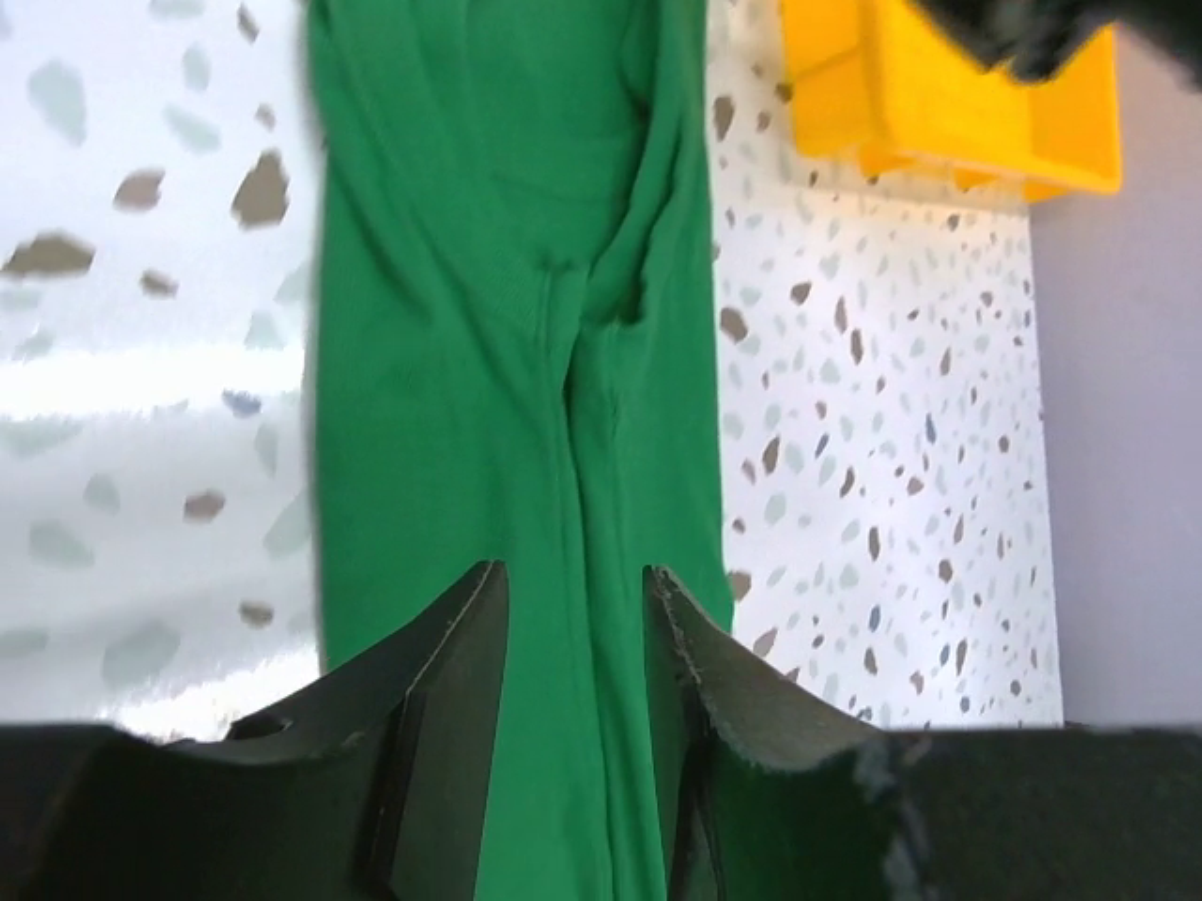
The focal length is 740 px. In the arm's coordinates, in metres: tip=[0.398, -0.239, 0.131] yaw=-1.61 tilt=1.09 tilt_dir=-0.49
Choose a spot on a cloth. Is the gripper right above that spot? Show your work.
Cloth: pixel (519, 380)
Where the gripper would land: (359, 554)
Error right in the picture ≈ 0.055 m
Error up in the picture ≈ 0.062 m
Picture right, in the arm's axes = (cos(yaw), sin(yaw)) = (cos(-1.61), sin(-1.61)) = (-0.039, -0.999)
Picture up, in the arm's axes = (-sin(yaw), cos(yaw)) = (0.999, -0.039)
Move = error right × picture right + error up × picture up = 0.055 × (-0.039, -0.999) + 0.062 × (0.999, -0.039) = (0.060, -0.057) m
Target = tip + move = (0.398, -0.239) + (0.060, -0.057) = (0.458, -0.296) m
Distance to move = √(0.060² + (-0.057)²) = 0.083 m
Lined up (within 0.02 m)? 0.083 ≥ 0.02, so no
